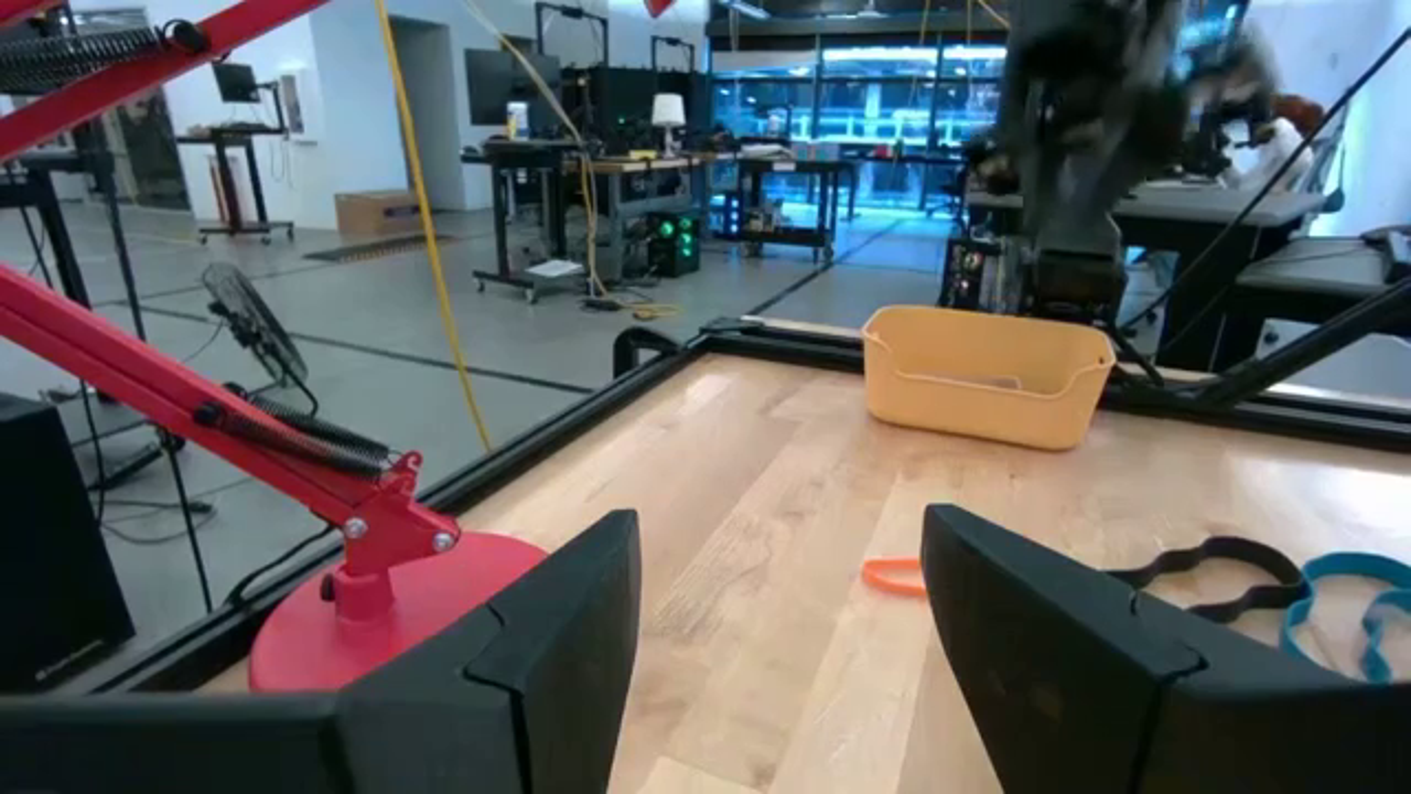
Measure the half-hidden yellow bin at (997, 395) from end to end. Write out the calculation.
Actual span ≈ 18.5 cm
Opposite edges: (865, 355), (1100, 394)
Span in pixels = √((1100 - 865)² + (394 - 355)²) = 238 px
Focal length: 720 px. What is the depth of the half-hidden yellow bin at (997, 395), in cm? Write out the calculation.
Distance from the camera = focal length · actual span / span in pixels = 720 · 18.5 / 238 = 56.0 cm
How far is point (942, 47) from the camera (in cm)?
461.8
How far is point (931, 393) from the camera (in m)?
0.599
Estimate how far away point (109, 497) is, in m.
2.167
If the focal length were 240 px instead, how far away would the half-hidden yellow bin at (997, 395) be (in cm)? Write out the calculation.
Distance from the camera = focal length · actual span / span in pixels = 240 · 18.5 / 238 = 18.7 cm
